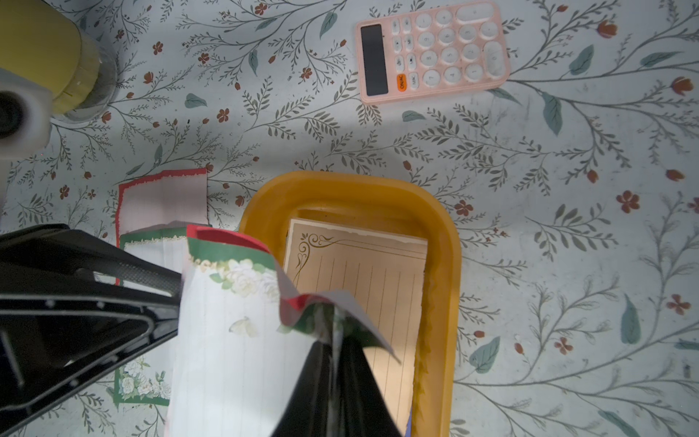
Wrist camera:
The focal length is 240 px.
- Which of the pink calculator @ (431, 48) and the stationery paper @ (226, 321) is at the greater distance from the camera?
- the pink calculator
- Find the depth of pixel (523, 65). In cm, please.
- roughly 23.9 centimetres
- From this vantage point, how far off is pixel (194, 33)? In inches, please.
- roughly 12.4 inches
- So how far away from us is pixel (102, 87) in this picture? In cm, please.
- roughly 30.6 centimetres
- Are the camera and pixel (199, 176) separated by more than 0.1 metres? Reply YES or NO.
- YES
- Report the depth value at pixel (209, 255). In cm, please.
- roughly 11.5 centimetres
